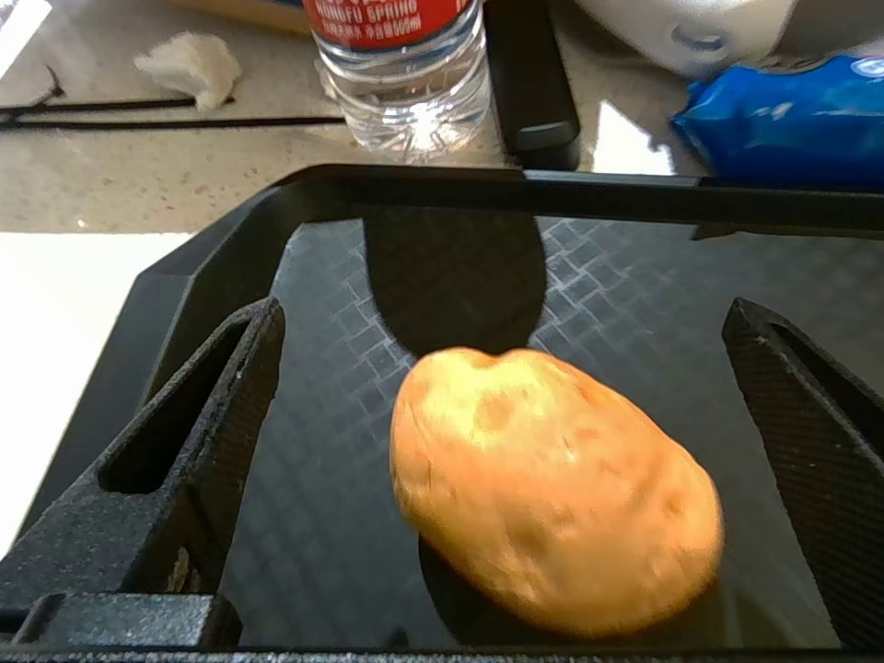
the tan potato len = 0.090 m
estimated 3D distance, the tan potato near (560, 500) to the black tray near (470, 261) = 0.126 m
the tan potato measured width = 0.060 m
